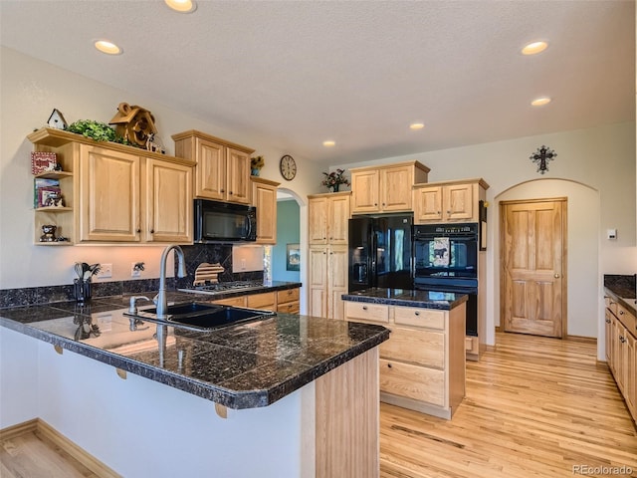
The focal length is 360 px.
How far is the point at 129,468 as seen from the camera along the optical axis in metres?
1.89

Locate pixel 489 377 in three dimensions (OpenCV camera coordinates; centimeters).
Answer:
(172, 140, 360)

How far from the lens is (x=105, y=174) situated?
8.39 ft

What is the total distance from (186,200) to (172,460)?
210 cm

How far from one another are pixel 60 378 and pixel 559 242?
6.12 meters

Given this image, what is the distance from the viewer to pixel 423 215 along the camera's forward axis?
4363mm

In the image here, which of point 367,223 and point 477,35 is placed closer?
point 477,35

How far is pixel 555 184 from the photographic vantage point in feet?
17.5

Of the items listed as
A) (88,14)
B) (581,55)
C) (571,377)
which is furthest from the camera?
(571,377)

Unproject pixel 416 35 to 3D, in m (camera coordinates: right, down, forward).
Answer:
(0.61, -1.26, 2.22)

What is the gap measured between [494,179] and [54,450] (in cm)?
494

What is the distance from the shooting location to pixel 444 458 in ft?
7.29

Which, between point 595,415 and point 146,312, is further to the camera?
point 595,415

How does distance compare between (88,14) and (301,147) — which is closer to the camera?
(88,14)

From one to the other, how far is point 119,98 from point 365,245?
3115 millimetres

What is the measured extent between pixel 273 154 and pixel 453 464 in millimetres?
3810

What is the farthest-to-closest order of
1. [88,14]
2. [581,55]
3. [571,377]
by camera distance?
[571,377] → [581,55] → [88,14]

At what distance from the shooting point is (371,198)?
475 cm

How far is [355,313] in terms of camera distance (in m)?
3.06

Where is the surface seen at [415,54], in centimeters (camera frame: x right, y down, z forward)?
(66, -126, 244)

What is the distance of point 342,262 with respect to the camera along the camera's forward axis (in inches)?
197

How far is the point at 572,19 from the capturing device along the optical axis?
6.73 feet

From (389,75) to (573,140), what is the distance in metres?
2.69
